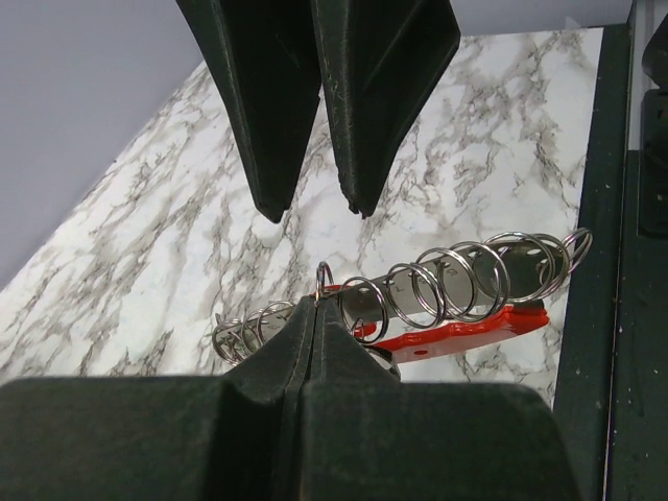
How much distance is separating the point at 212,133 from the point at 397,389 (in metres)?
0.699

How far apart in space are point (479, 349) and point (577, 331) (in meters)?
0.081

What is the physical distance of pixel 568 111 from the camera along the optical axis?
1.551 ft

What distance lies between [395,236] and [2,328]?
20.84 inches

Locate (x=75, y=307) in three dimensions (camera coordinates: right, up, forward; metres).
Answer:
(-0.335, -0.067, 0.519)

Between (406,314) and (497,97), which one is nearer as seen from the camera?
(406,314)

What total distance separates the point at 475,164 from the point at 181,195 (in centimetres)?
40.5

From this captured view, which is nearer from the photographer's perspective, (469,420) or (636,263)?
(469,420)

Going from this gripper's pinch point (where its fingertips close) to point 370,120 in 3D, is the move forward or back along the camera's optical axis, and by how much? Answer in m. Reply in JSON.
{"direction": "back", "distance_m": 0.025}

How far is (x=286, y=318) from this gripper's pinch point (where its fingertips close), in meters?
0.017

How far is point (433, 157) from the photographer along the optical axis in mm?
493

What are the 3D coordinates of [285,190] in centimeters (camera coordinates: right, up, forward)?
(-1.9, 2.4, 15.3)

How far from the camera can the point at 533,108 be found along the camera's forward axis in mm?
492

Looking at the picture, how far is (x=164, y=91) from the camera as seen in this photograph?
0.780 metres

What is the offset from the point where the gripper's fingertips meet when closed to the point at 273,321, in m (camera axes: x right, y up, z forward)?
(-0.018, -0.007, 0.012)

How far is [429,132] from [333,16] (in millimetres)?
435

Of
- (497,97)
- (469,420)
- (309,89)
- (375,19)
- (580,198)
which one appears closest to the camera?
(469,420)

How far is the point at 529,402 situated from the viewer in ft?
0.108

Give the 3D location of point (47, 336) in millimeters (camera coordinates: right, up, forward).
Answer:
(-361, -101, 504)

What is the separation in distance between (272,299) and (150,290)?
17.0 centimetres

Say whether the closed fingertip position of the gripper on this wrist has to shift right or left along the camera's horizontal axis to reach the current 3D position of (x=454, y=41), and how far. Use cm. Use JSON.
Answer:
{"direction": "right", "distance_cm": 5.0}

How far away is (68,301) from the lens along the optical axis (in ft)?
1.745

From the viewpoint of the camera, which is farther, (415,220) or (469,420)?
(415,220)

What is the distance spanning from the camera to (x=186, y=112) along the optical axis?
732 mm

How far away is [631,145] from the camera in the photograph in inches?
16.69

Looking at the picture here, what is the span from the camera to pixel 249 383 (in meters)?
0.075

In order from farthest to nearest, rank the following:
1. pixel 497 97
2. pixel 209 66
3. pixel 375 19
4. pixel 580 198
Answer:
pixel 497 97 > pixel 580 198 > pixel 209 66 > pixel 375 19
